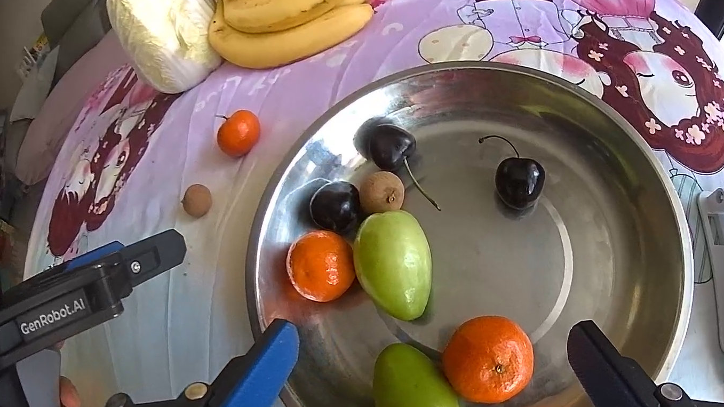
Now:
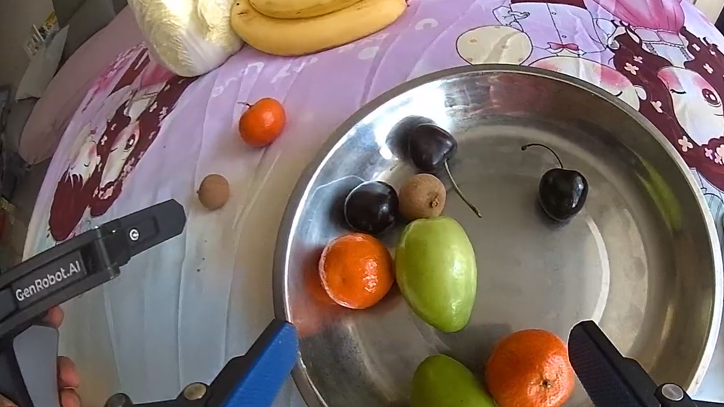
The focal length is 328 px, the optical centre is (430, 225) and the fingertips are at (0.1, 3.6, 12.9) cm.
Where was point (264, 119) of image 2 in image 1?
[239, 130]
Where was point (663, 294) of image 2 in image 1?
[629, 278]
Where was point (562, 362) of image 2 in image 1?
[516, 347]
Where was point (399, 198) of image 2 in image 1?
[360, 195]
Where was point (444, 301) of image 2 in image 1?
[397, 290]
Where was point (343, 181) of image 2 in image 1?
[310, 183]
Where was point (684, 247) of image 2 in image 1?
[649, 230]
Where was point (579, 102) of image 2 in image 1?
[537, 92]
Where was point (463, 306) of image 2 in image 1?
[417, 294]
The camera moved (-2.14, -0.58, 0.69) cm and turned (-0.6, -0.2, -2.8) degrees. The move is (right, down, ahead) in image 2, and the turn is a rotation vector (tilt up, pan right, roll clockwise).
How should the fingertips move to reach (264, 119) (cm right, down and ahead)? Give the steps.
Match in image 1: (239, 130)
Lens distortion: too large to triangulate
Depth ≈ 19.7 cm
Right of the camera ≈ -11.5 cm
Down from the camera ≈ -7.3 cm
From the fingertips = (right, down, depth) - fingertips = (-11.5, -7.3, 19.7) - (0.1, 3.6, 12.9) = (-11.6, -10.9, 6.8) cm
Between the fingers? no
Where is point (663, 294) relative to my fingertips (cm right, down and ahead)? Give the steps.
Match in image 1: (629, 278)
Lens distortion: too large to triangulate
Depth ≈ 14.5 cm
Right of the camera ≈ 12.9 cm
Down from the camera ≈ 3.8 cm
From the fingertips = (right, down, depth) - fingertips = (12.9, 3.8, 14.5) - (0.1, 3.6, 12.9) = (12.8, 0.2, 1.6) cm
Between the fingers? no
